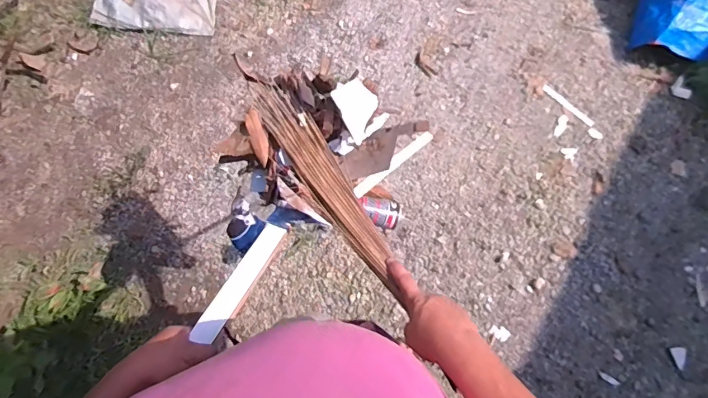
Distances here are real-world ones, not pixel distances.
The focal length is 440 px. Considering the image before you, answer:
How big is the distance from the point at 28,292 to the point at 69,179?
0.444 metres

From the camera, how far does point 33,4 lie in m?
2.060

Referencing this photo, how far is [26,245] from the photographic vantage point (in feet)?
5.510

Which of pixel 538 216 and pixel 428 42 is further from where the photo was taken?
pixel 428 42

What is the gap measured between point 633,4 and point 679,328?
1.383 meters

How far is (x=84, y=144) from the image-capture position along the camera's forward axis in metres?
1.785

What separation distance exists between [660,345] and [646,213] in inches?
18.66

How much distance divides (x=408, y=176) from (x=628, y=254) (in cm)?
81.0

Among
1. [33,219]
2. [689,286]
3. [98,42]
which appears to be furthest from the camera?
[98,42]

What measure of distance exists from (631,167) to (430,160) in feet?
2.484

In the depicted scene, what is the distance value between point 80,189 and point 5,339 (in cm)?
62.0

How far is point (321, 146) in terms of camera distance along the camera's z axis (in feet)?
2.492

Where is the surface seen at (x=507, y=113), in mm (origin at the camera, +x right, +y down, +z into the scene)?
(600, -336, 1737)

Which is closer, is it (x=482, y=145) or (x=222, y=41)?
(x=482, y=145)

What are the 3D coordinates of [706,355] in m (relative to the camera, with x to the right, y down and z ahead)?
(1.107, 0.492, 1.397)

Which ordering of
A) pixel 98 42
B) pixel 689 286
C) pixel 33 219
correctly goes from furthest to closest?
1. pixel 98 42
2. pixel 33 219
3. pixel 689 286

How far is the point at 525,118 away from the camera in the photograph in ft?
5.681

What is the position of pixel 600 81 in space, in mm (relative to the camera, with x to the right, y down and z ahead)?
(1000, -476, 1804)

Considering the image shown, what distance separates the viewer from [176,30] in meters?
1.874

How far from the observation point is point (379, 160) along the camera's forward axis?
73.9 centimetres

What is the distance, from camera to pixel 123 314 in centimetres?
150.5

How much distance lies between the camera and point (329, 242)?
1.544 m

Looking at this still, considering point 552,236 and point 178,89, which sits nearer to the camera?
point 552,236
